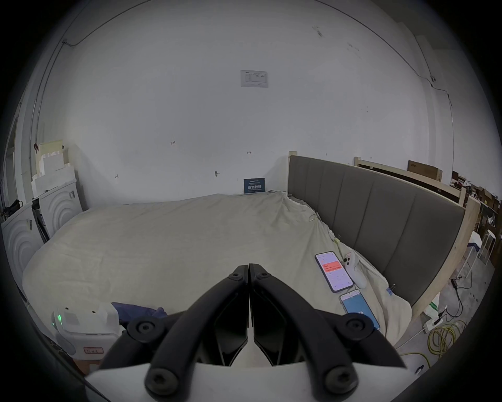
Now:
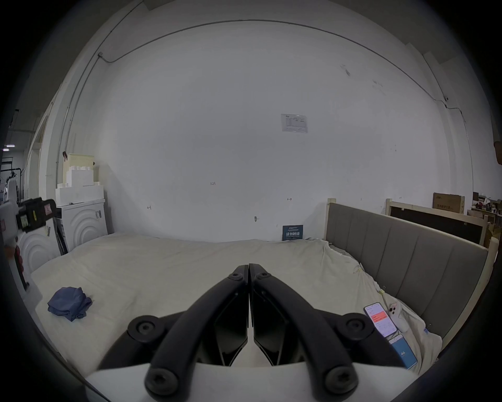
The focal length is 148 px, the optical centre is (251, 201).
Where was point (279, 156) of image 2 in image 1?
[238, 110]
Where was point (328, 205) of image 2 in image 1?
[289, 158]
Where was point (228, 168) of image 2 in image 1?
[186, 126]
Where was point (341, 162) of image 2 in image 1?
[304, 117]
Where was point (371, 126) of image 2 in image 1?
[340, 85]
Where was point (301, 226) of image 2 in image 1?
[263, 179]
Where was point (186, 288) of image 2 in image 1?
[145, 241]
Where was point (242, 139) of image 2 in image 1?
[200, 97]
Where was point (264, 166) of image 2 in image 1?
[222, 121]
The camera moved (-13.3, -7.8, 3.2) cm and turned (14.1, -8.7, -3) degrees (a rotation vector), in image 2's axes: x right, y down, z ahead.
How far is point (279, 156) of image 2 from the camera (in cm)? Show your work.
Match in image 1: (238, 110)
Lens distortion: too large to triangulate
Depth by eye ≈ 113.3 cm
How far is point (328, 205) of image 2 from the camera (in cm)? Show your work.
Match in image 1: (289, 158)
Lens distortion: too large to triangulate
Depth by eye ≈ 109.7 cm
